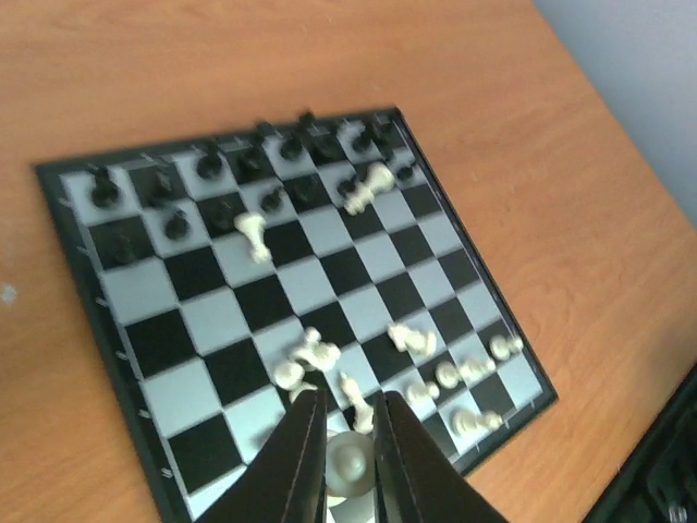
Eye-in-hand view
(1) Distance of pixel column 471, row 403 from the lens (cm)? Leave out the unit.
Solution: 30.0
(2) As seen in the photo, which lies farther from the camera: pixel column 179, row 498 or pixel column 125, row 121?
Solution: pixel column 125, row 121
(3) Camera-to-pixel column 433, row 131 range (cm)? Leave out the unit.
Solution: 41.5
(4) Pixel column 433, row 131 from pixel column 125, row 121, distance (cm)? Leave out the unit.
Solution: 27.0
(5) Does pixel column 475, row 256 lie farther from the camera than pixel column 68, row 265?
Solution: Yes
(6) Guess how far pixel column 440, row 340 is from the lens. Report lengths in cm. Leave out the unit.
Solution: 30.9
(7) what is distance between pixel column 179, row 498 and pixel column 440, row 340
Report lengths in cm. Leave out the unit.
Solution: 19.1
